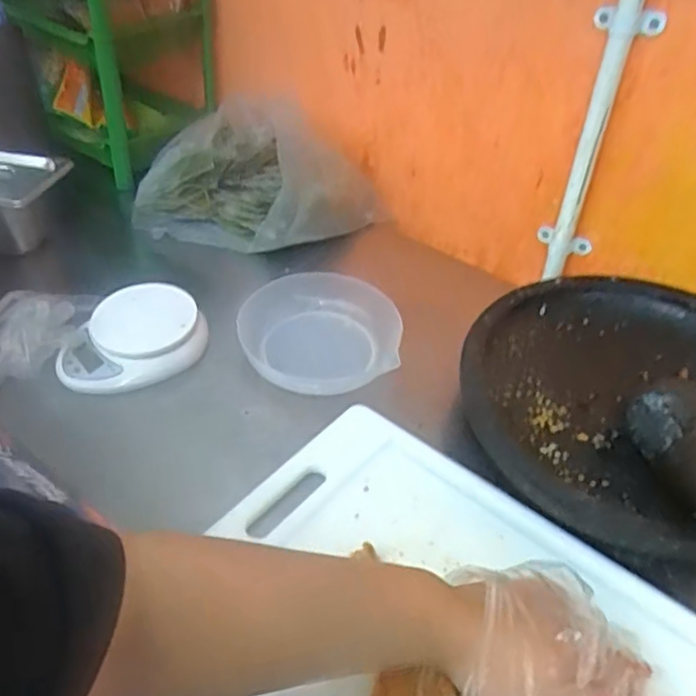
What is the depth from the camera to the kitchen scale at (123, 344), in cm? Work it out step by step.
Edges: (56, 373), (199, 309)
Actual span across the view ~ 16.1 cm
Span in pixels = sqrt((199 - 56)**2 + (373 - 309)**2) = 157 px
Focal length ~ 650 px
Depth = focal length * actual span / span in pixels = 650 * 16.1 / 157 = 66.7 cm
